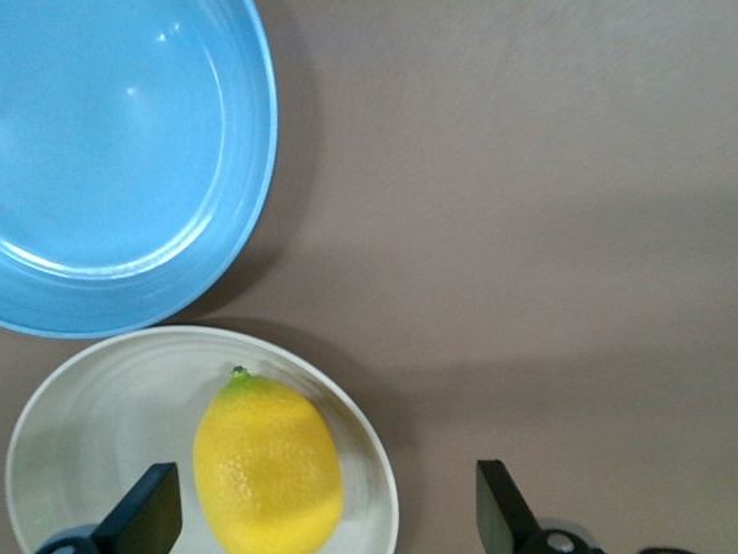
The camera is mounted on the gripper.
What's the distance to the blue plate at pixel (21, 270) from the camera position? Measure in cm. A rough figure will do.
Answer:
24 centimeters
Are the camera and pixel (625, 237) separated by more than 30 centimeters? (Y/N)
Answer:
N
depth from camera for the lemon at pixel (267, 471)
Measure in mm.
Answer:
213 millimeters
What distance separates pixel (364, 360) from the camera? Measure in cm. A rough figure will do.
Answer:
25 centimeters
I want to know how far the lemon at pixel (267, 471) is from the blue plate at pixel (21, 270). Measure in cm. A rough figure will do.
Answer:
16 centimeters
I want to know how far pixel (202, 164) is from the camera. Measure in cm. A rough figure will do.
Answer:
23 centimeters
